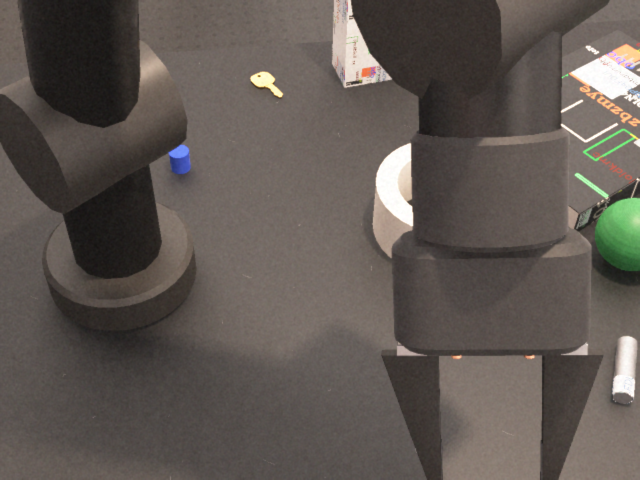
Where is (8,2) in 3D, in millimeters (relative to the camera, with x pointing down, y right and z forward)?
(-640, -839, 2419)

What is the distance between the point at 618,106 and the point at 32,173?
52.1cm

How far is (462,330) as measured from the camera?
41.8cm

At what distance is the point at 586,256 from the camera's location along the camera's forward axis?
41.1 cm

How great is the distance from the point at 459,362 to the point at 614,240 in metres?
0.15

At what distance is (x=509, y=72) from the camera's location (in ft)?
1.26

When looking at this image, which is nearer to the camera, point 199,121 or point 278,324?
point 278,324

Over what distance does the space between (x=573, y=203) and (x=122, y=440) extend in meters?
0.40

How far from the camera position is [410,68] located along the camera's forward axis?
40.5 centimetres

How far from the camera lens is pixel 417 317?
0.42 meters

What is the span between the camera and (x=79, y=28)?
0.48 metres

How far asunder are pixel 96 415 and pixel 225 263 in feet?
0.53

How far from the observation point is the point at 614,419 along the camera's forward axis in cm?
61.9

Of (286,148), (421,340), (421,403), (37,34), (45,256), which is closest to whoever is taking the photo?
(421,340)

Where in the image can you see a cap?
(180, 160)

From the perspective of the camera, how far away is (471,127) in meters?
0.39

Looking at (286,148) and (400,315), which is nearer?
(400,315)

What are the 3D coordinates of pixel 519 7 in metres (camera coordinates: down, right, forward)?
(-0.093, 0.080, 0.359)
